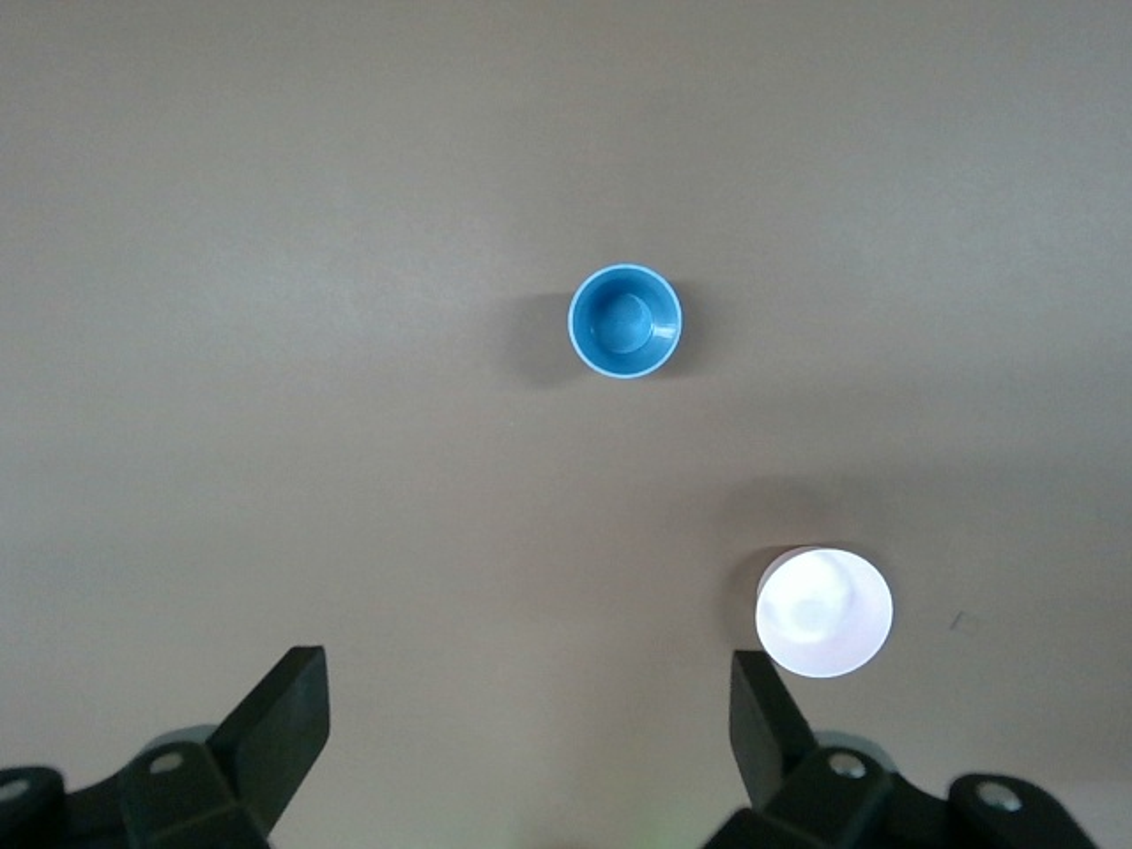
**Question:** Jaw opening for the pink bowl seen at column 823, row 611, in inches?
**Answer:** 4.7 inches

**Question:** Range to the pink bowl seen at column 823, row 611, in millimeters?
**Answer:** 629 millimeters

